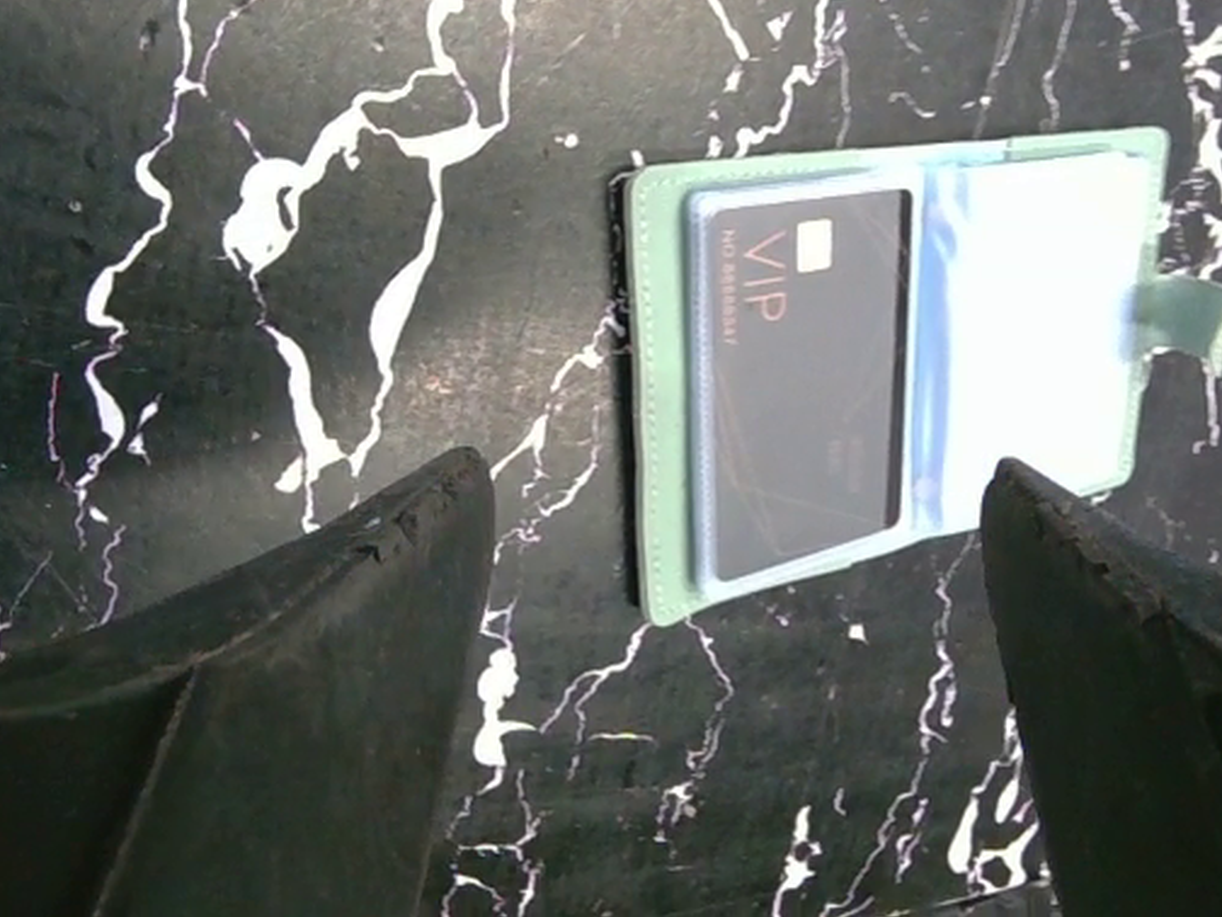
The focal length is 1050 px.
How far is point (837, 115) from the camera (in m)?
0.236
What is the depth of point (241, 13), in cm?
17.4
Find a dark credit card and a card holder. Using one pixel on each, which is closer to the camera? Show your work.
Dark credit card: pixel (808, 287), depth ≈ 23.2 cm
Card holder: pixel (1036, 311), depth ≈ 26.8 cm
Compare the depths: 23.2 < 26.8
Answer: dark credit card
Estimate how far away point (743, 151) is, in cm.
22.7
